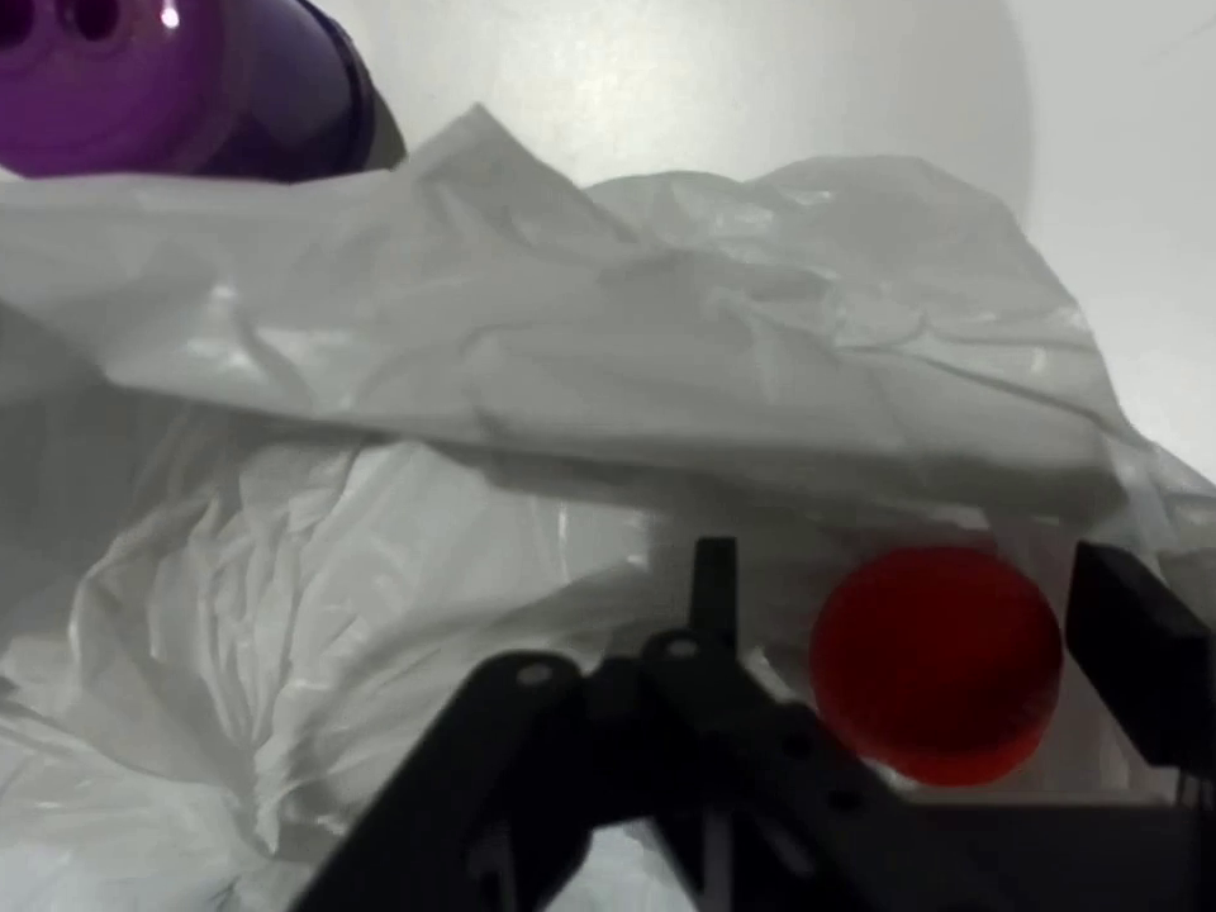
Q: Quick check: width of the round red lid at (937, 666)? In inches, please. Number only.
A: 1.8
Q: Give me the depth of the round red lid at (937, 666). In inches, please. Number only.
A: 6.2
